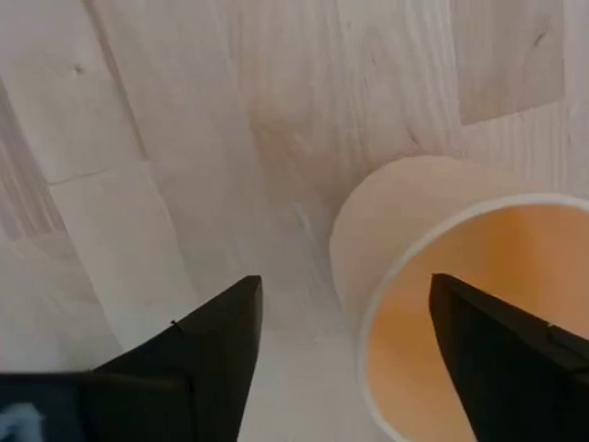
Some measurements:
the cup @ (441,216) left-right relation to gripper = right
